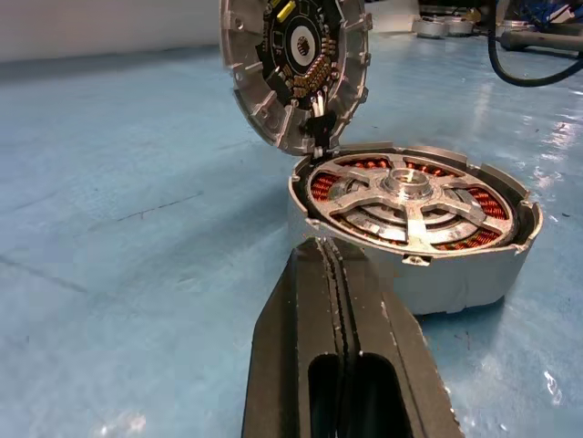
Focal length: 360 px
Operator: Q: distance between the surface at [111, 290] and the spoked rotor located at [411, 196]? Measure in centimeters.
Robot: roughly 12 cm
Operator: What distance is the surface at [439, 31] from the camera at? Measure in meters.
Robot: roughly 0.94 m
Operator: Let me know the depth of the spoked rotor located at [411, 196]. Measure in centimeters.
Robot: roughly 15 cm
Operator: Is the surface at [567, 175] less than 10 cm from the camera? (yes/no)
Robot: no
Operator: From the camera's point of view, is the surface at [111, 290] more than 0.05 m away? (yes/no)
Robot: yes
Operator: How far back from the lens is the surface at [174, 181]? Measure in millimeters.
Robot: roughly 207 mm
